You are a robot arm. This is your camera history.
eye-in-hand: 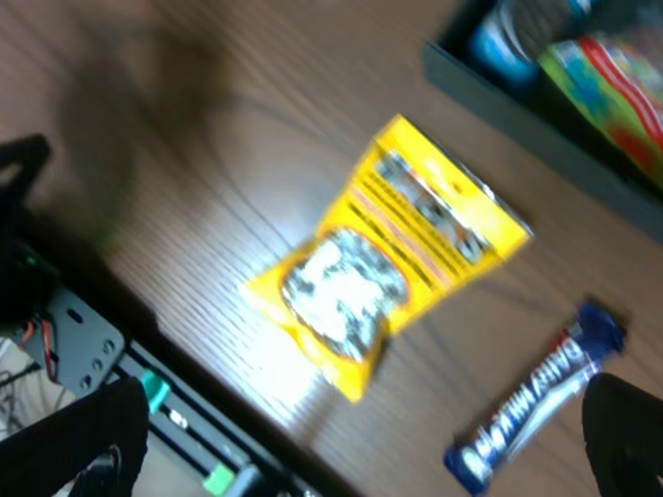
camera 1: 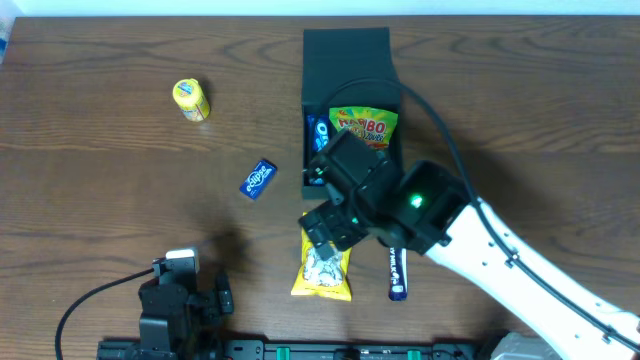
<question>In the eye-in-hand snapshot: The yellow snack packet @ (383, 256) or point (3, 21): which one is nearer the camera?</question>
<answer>yellow snack packet @ (383, 256)</answer>
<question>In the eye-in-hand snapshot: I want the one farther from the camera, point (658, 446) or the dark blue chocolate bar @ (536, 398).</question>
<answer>dark blue chocolate bar @ (536, 398)</answer>
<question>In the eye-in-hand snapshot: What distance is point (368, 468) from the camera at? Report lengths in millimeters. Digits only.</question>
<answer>339</answer>
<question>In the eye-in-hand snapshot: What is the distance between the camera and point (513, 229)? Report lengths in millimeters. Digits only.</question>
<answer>280</answer>
